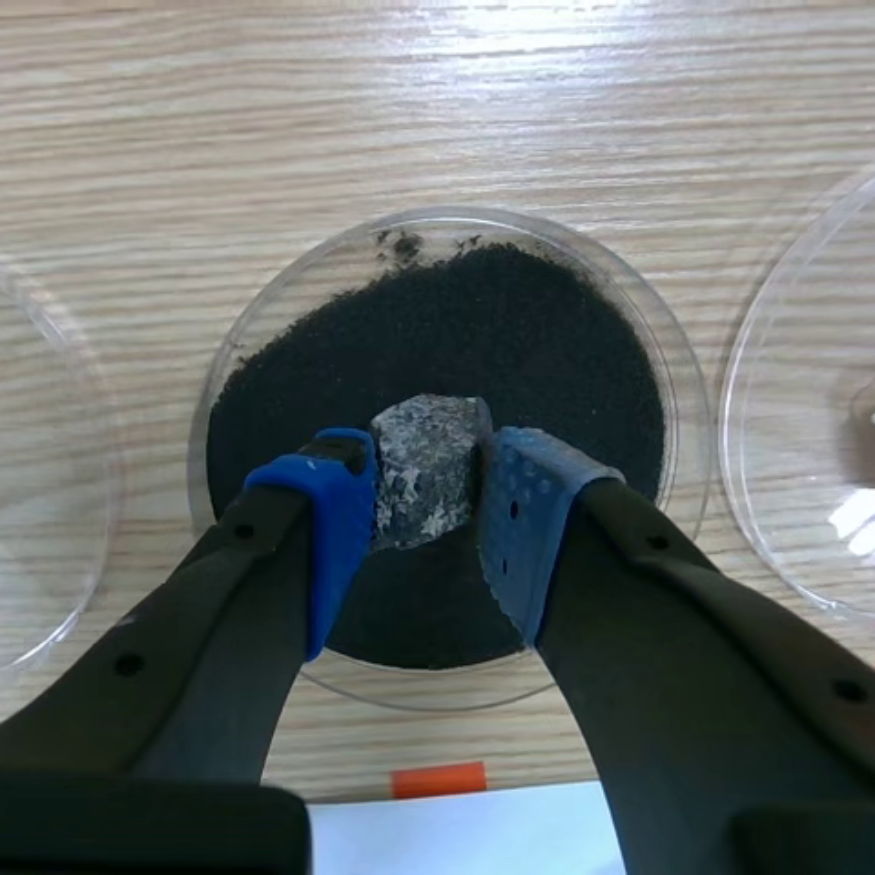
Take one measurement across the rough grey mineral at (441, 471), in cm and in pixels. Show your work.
True span ≈ 2.1 cm
Endpoints: (379, 473), (477, 470)
Span in pixels = √((477 − 379)² + (473 − 470)²) = 98 px
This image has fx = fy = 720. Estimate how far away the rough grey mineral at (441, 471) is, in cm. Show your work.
Distance from the camera = focal length × true span / span in pixels = 720 × 2.1 / 98 = 15.4 cm
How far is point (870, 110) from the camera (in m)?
0.126
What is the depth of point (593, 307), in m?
0.131
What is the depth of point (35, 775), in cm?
5.5
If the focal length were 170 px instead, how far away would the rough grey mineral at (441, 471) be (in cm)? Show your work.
Distance from the camera = focal length × true span / span in pixels = 170 × 2.1 / 98 = 3.6 cm
